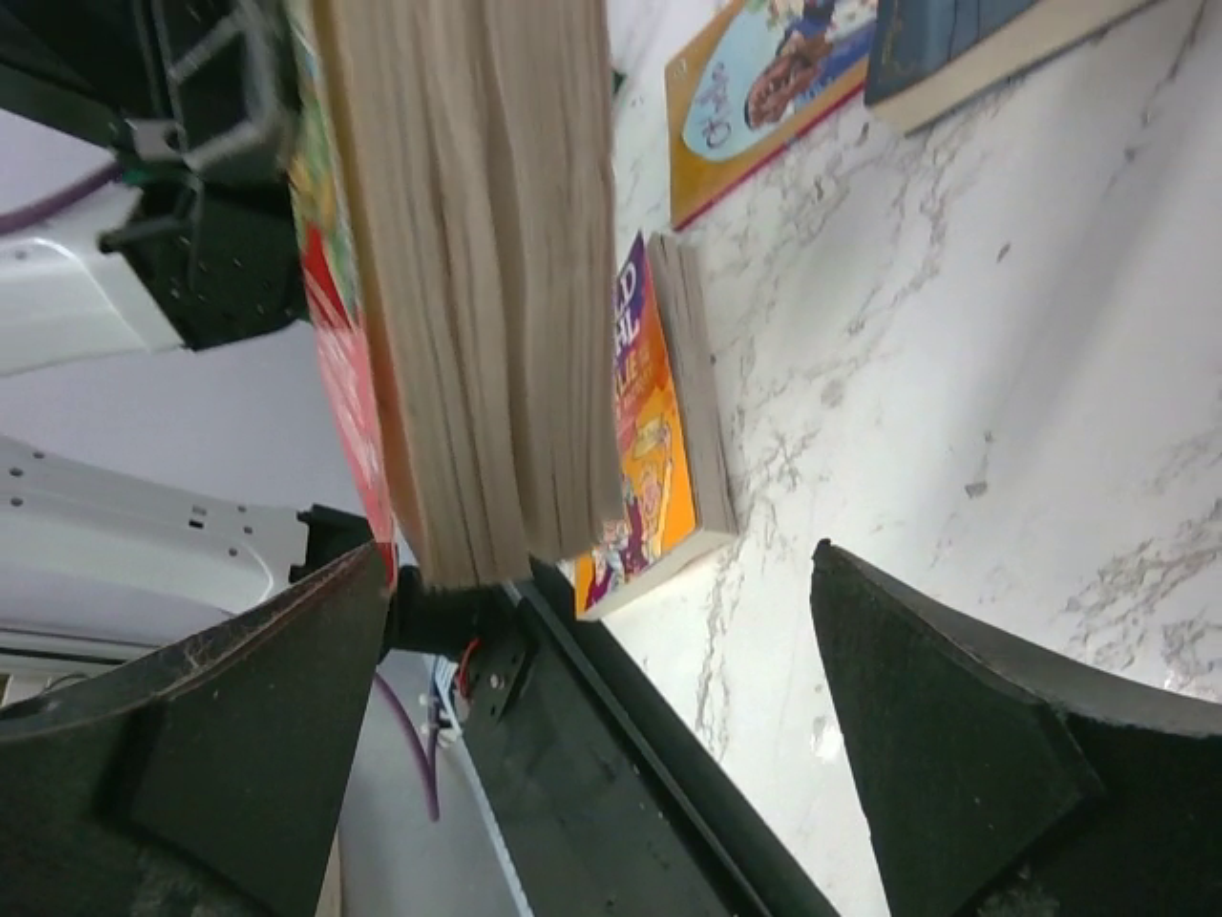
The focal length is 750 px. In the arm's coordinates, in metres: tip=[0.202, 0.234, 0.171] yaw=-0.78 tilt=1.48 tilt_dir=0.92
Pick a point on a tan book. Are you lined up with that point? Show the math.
Tan book: pixel (464, 113)
Where the gripper would land if lowered straight down: (597, 564)
Offset right in the image ~ 0.055 m (as if seen from straight overhead; perspective puts the point's pixel left of the landing spot)
Offset up in the image ~ 0.031 m
Image right, in the arm's axes = (cos(yaw), sin(yaw)) = (cos(-0.78), sin(-0.78)) = (0.711, -0.703)
Image up, in the arm's axes = (-sin(yaw), cos(yaw)) = (0.703, 0.711)
Move = offset right * image right + offset up * image up = 0.055 * (0.711, -0.703) + 0.031 * (0.703, 0.711) = (0.061, -0.017) m
New position = tip + move = (0.202, 0.234) + (0.061, -0.017) = (0.263, 0.217) m
Length of the move = sqrt(0.061**2 + (-0.017)**2) = 0.063 m
Lined up (within 0.02 m)? 0.063 >= 0.02, so no
